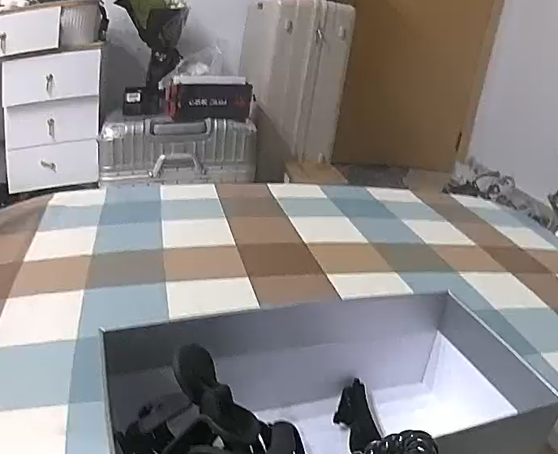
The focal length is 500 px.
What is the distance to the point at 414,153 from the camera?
246.6cm

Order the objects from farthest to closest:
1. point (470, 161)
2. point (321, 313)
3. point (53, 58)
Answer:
point (470, 161)
point (53, 58)
point (321, 313)

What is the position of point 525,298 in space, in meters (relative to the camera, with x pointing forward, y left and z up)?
(0.407, -0.220, -0.057)

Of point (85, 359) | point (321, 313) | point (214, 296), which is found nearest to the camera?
point (321, 313)

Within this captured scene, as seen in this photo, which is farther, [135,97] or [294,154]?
[294,154]

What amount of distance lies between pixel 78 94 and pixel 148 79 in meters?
0.409

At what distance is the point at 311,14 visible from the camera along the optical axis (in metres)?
1.589

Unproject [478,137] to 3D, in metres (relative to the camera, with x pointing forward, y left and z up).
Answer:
(2.447, -0.995, 0.507)

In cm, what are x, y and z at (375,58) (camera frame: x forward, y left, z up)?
(222.2, -40.3, 80.4)

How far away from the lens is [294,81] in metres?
1.676

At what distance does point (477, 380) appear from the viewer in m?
0.233

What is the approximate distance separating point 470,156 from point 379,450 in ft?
8.522

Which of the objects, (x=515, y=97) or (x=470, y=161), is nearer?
(x=515, y=97)

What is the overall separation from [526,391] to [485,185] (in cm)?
203.2

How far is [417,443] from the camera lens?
0.120 metres

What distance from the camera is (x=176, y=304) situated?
13.66 inches

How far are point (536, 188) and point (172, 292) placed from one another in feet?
6.802

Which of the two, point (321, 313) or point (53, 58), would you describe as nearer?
point (321, 313)

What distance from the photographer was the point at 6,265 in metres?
0.391

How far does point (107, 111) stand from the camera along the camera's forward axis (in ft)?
5.491

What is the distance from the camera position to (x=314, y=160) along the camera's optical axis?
181.0cm

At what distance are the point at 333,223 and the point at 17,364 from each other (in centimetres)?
33.6

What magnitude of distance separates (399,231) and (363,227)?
0.126ft
